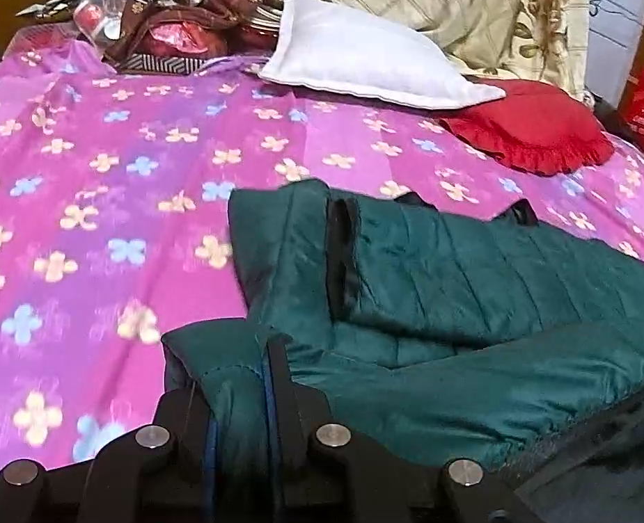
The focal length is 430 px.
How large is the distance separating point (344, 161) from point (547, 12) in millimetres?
749

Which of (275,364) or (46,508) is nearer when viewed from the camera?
(46,508)

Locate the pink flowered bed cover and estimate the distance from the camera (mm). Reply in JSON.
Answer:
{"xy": [1, 206], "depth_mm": 377}

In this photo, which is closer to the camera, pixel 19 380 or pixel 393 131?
pixel 19 380

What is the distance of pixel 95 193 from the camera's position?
0.422 meters

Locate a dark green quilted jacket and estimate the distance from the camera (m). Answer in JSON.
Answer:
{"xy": [452, 290], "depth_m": 0.301}

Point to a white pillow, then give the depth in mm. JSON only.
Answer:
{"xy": [368, 55], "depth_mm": 694}

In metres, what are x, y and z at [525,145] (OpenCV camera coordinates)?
(0.344, -0.184, 0.634)

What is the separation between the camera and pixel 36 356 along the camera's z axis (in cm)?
27.2

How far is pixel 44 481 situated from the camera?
0.061m

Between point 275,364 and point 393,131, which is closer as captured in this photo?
point 275,364

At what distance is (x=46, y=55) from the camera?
2.164ft

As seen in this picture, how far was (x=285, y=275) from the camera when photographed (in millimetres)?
308

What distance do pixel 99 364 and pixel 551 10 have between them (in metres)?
1.106

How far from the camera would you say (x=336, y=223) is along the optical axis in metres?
0.336

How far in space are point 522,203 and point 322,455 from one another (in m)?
0.475

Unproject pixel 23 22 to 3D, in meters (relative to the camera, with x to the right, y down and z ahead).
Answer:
(-0.720, -0.605, 0.751)

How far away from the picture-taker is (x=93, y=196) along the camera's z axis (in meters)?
0.417

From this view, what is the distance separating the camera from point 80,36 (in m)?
0.754
